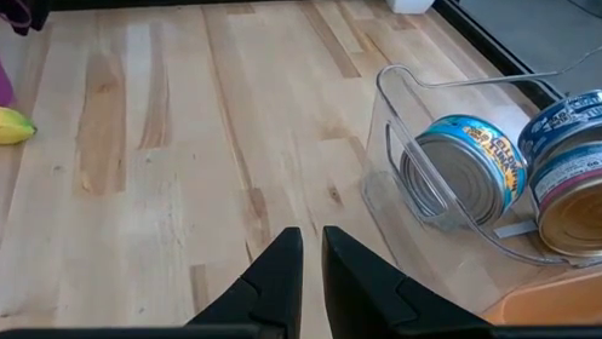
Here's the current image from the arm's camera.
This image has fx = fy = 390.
Operator: Could you estimate how far the surface at <596, 304> is from the camera?
A: 45.8cm
B: 25.8cm
Robot: B: 25.8cm
Operator: Could you estimate how far the surface at <534, 228> is from the camera?
A: 33.4cm
B: 48.0cm
Robot: A: 33.4cm
Operator: Could you estimate how far the surface at <357, 335> is from the camera?
A: 7.6cm
B: 3.7cm
Robot: A: 7.6cm
Operator: Could you estimate how far the surface at <598, 230> is from the camera?
A: 29.7cm
B: 71.2cm
C: 46.0cm
Robot: A: 29.7cm
Operator: Could you estimate how far the surface at <57, 298> is from the camera?
A: 51.0cm
B: 209.6cm
C: 103.3cm
D: 25.1cm
Robot: D: 25.1cm
Operator: Could you estimate how far the surface at <218, 234> is from the camera?
A: 47.4cm
B: 74.6cm
C: 30.1cm
D: 19.1cm
Robot: C: 30.1cm
